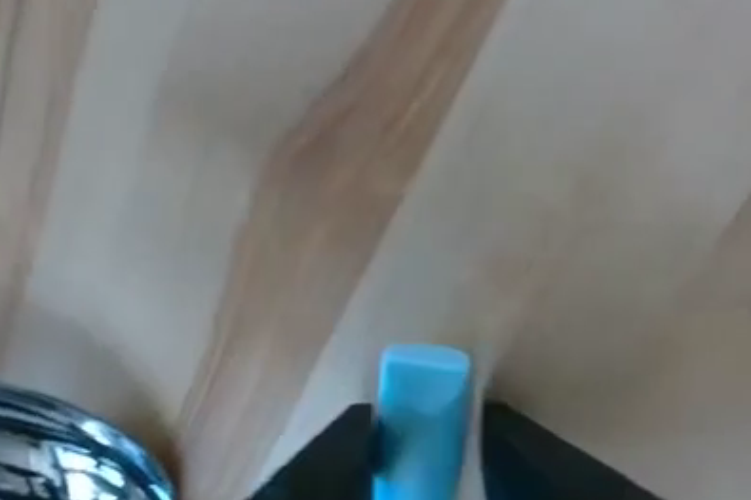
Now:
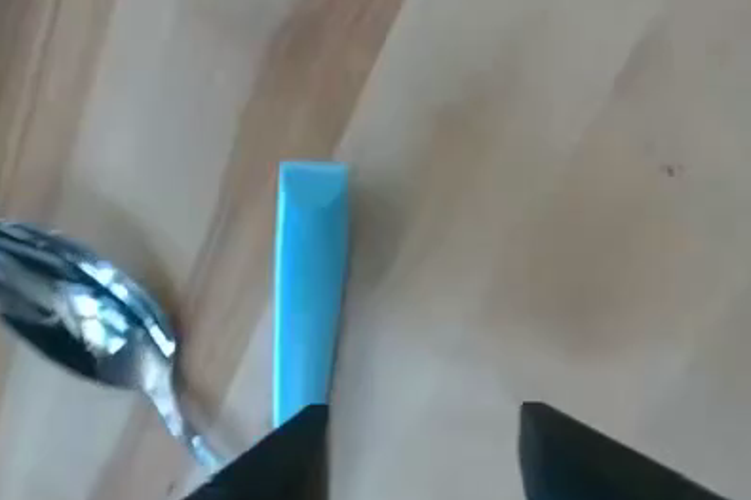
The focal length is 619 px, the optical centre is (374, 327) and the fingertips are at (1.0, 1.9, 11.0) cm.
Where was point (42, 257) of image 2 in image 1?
[18, 417]
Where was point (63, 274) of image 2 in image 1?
[50, 434]
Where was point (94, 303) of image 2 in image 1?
[87, 461]
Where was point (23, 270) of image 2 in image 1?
out of view
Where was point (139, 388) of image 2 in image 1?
out of view
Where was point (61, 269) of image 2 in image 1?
[49, 429]
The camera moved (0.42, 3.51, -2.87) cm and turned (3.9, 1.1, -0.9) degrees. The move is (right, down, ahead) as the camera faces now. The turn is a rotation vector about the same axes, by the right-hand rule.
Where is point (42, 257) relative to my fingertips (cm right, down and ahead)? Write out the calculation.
Match in image 1: (18, 417)
Lens distortion: small
With the camera's turn undone = (18, 417) rotated by (-3.9, -1.1, 0.9) degrees = (-4, 456)
Shift in y = 456 − 257 = 199 px
Pixels from centre = 456 − 327 = 129 px
Depth = (focal length × move down − pixels from centre × move ahead) / shift = (619 × 3.51 − 129 × (-2.87)) / 199 = (2172.69 − (-370.23)) / 199 = 2542.92 / 199 = 12.8 cm
Right of the camera = (x − centre x) × depth / focal length = (42 − 374) × 12.8 / 619 = -6.9 cm
Down from the camera = (y − centre y) × depth / focal length = (257 − 327) × 12.8 / 619 = -1.4 cm
Offset = (right, down, depth) − fingertips = (-6.9, -1.4, 12.8) − (1.0, 1.9, 11.0) = (-7.9, -3.3, 1.8) cm
If I closed now, would that point be between the fingertips? no
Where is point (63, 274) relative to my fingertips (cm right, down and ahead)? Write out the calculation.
Match in image 1: (50, 434)
Lens distortion: small
With the camera's turn undone = (50, 434) rotated by (-3.9, -1.1, 0.9) degrees = (28, 474)
Shift in y = 474 − 274 = 200 px
Pixels from centre = 474 − 327 = 147 px
Depth = (focal length × move down − pixels from centre × move ahead) / shift = (619 × 3.51 − 147 × (-2.87)) / 200 = (2172.69 − (-421.89)) / 200 = 2594.58 / 200 = 13.0 cm
Right of the camera = (x − centre x) × depth / focal length = (63 − 374) × 13.0 / 619 = -6.5 cm
Down from the camera = (y − centre y) × depth / focal length = (274 − 327) × 13.0 / 619 = -1.1 cm
Offset = (right, down, depth) − fingertips = (-6.5, -1.1, 13.0) − (1.0, 1.9, 11.0) = (-7.5, -3.0, 2.0) cm
If I closed now, would that point be between the fingertips? no
